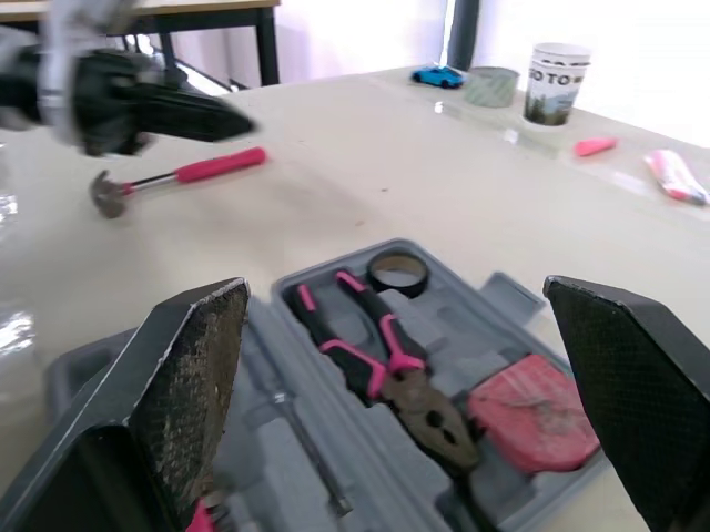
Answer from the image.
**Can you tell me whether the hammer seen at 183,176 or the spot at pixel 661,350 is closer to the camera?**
spot at pixel 661,350

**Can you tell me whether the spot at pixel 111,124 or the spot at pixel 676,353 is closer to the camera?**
spot at pixel 676,353

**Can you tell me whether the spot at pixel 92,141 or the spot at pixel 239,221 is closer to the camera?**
spot at pixel 92,141

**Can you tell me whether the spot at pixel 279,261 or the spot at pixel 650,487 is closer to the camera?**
spot at pixel 650,487

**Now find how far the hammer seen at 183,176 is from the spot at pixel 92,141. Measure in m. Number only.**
0.170

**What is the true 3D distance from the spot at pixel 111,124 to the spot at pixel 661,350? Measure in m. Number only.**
0.295

